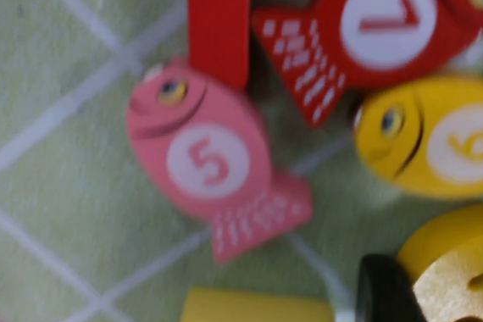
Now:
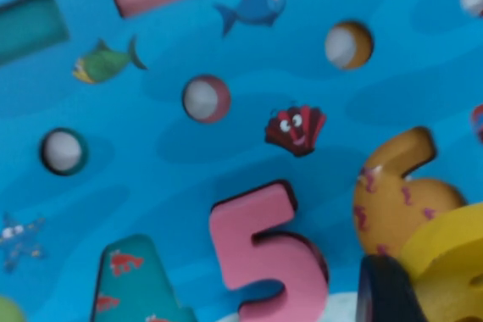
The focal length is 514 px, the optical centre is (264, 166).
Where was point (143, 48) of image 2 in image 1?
out of view
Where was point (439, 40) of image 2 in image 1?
out of view
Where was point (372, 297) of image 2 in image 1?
on the gripper
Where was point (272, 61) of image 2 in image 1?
out of view
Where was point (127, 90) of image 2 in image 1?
out of view
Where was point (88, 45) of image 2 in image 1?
out of view
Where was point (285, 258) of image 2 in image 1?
out of view
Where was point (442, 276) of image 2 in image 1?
moved
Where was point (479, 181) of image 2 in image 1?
out of view
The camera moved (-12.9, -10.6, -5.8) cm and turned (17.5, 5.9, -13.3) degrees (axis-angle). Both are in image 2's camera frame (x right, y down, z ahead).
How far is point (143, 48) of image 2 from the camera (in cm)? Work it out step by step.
Same point in image 1: out of view, so can't triangulate
Depth by eye ≈ 13.3 cm
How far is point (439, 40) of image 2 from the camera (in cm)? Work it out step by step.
Same point in image 1: out of view, so can't triangulate
Depth by eye ≈ 13.4 cm
